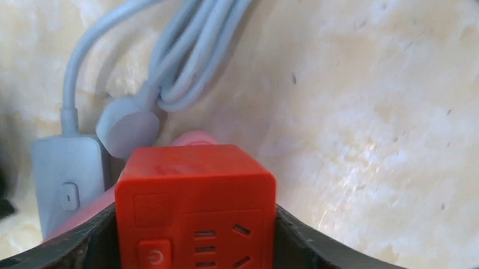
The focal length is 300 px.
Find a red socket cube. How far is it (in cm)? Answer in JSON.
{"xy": [216, 177], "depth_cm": 10.3}
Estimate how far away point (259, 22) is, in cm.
17.3
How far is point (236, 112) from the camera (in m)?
0.188
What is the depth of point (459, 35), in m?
0.153
